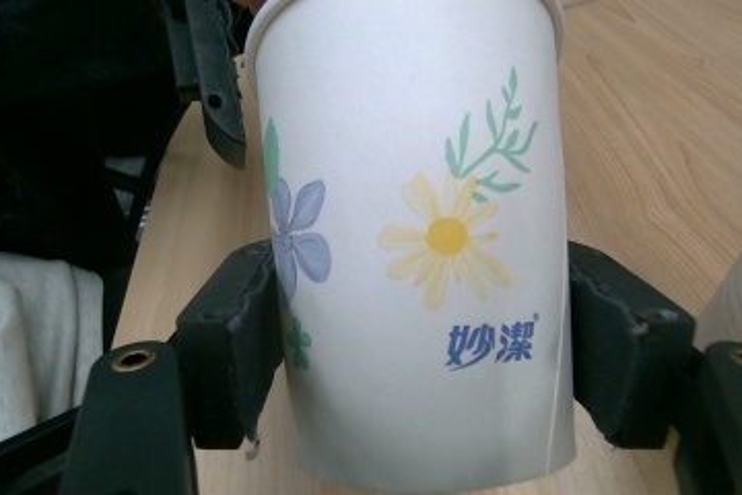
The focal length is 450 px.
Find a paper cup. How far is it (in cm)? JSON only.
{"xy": [405, 87], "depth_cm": 6.8}
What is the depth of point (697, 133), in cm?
27.3
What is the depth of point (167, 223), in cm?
31.1
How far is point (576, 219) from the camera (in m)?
0.25
